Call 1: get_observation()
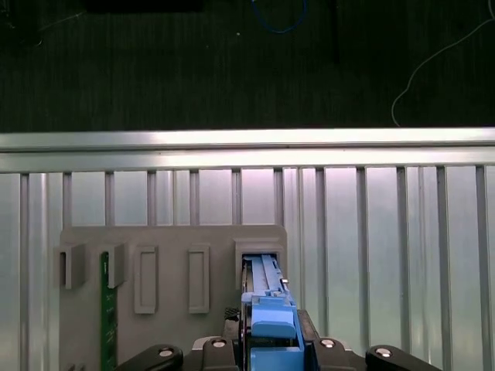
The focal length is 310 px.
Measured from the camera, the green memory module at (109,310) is 26.1cm away.
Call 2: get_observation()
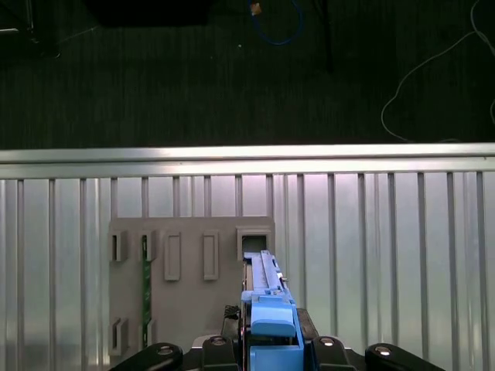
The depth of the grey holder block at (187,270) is 37.5cm.
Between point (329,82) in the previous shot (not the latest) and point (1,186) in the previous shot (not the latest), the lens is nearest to point (1,186) in the previous shot (not the latest).
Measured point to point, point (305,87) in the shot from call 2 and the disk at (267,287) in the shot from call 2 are 115.5cm apart.
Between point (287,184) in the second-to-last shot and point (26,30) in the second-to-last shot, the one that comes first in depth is point (287,184) in the second-to-last shot.
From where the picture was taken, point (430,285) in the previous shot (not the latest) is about 29.4cm away.
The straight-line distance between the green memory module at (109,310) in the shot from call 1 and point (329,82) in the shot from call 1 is 106.6cm.
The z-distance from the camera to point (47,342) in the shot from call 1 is 28.1cm.
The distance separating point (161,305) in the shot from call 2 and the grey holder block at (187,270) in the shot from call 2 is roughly 5.3cm.
